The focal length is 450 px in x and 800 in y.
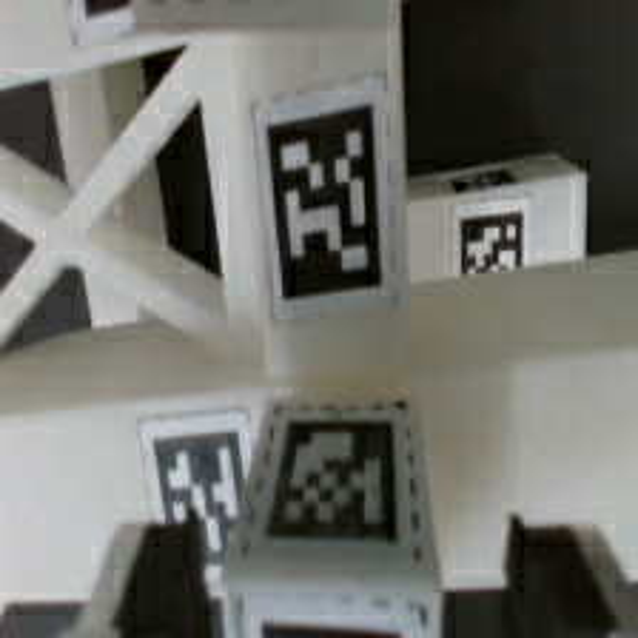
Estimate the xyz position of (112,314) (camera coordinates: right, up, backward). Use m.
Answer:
(-0.083, 0.000, -0.178)

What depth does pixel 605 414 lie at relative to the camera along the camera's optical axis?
92 millimetres

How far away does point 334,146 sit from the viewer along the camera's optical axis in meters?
0.090

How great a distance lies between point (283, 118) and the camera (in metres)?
0.090

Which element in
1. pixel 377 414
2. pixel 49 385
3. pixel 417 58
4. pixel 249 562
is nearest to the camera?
pixel 249 562

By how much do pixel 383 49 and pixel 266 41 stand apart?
0.023 meters

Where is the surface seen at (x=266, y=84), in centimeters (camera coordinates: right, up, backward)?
(-1.1, 2.6, -8.9)

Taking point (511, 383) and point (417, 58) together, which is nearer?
point (511, 383)

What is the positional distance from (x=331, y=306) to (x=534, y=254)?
0.118 meters

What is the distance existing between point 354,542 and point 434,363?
3.5 centimetres

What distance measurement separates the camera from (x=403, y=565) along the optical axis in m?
0.066

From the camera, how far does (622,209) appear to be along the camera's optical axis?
0.180 meters

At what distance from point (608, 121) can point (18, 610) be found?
322 millimetres

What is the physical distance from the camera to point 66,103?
0.165 meters

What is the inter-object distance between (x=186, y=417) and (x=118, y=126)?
9.4 cm

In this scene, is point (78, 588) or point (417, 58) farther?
point (417, 58)

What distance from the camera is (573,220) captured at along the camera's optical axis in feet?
0.575

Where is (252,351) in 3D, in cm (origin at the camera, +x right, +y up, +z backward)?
(-1.7, -0.5, -10.5)

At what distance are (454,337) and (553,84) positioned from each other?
0.105 m

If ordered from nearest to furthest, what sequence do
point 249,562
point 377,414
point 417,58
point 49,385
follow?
point 249,562, point 377,414, point 49,385, point 417,58

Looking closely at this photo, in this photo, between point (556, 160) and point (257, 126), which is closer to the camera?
point (257, 126)

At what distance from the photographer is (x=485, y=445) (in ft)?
0.318

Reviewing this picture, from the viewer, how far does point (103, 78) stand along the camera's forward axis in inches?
6.41
